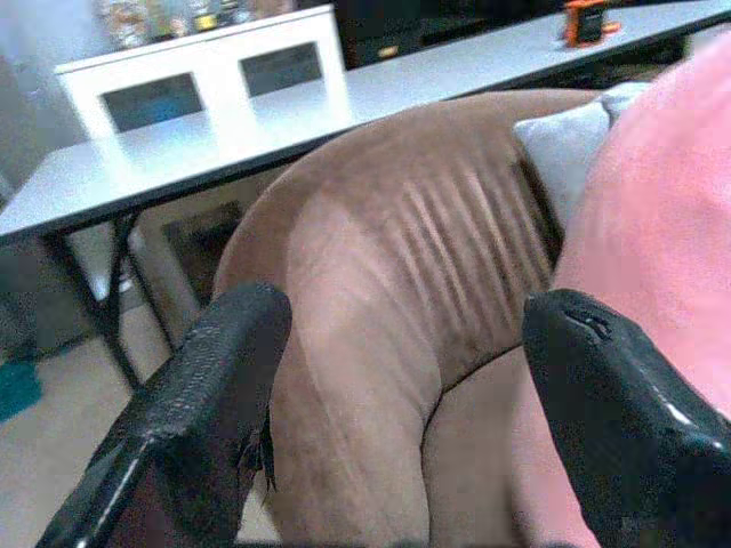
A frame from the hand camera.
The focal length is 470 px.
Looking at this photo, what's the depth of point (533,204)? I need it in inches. approximately 26.5 inches
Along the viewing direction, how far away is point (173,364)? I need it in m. approximately 0.068 meters
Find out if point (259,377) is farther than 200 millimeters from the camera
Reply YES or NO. NO
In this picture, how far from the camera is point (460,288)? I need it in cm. approximately 64.1 centimeters
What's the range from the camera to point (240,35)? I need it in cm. approximately 117.5 centimeters
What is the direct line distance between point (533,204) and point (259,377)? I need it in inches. approximately 25.8 inches
